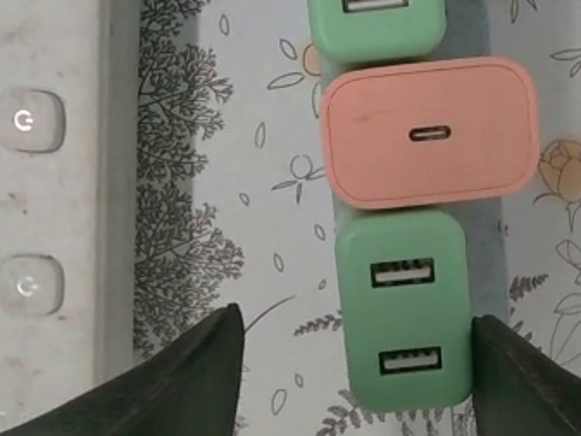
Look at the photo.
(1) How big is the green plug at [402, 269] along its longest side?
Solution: about 4 centimetres
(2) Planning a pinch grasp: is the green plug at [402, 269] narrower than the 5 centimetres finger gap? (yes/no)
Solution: yes
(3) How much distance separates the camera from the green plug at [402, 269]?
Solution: about 13 centimetres
